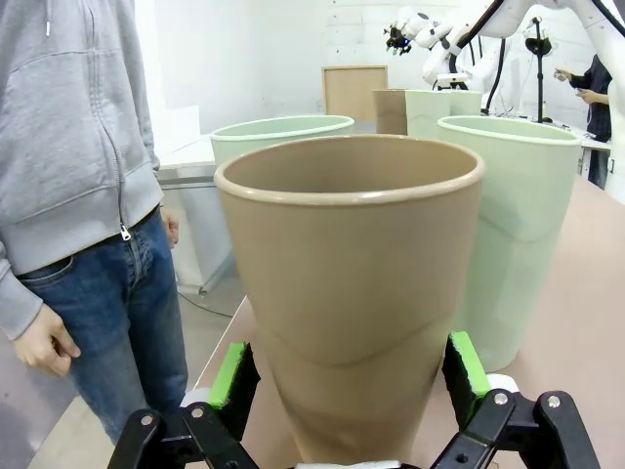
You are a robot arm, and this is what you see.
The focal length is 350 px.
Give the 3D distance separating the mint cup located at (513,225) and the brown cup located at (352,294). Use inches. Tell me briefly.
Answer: Roughly 4.9 in.
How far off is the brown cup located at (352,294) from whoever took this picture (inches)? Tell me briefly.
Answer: Estimated at 3.1 in.
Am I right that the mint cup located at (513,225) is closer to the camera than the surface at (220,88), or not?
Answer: Yes
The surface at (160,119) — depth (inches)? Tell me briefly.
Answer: The camera is 44.4 in from the surface at (160,119).
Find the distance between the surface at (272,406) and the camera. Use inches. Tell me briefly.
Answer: Depth: 8.3 in.
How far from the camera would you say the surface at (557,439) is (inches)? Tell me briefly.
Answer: Roughly 2.5 in.
